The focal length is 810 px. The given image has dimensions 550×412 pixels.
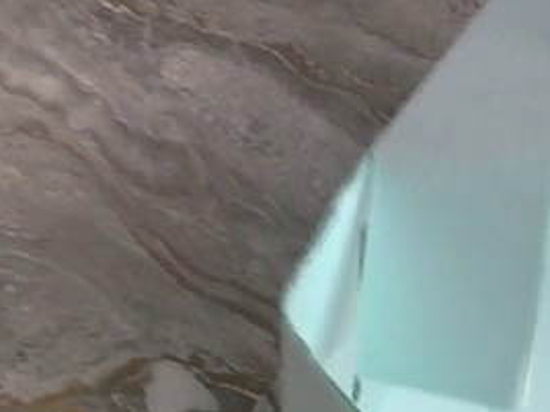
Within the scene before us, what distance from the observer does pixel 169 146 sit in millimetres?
267

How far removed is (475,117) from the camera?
17.5 cm

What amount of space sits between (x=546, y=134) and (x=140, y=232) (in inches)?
4.88

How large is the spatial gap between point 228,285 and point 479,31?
106mm

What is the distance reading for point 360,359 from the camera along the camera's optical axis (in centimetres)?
18.6

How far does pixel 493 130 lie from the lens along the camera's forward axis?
171mm

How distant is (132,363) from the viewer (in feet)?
0.726

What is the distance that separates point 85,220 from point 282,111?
0.099 meters

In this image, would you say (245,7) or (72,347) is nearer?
(72,347)

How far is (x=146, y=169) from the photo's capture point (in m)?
0.258

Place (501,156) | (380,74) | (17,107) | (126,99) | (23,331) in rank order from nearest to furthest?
(501,156)
(23,331)
(17,107)
(126,99)
(380,74)

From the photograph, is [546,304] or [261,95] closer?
[261,95]

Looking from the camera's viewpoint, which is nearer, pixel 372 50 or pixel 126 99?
pixel 126 99

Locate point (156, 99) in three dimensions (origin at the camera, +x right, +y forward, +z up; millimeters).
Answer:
(-41, 275, 37)

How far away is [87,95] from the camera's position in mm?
260

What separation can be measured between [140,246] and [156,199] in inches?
0.75

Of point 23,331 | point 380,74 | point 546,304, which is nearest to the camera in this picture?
point 23,331

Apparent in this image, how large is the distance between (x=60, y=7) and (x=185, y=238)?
0.311 ft

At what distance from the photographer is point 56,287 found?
8.66 inches

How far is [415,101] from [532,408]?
0.156 meters

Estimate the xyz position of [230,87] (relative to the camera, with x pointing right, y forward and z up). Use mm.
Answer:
(-17, 298, 44)

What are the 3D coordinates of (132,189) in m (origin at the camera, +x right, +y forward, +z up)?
(-0.045, 0.251, 0.005)

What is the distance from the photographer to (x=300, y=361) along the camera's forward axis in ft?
0.467
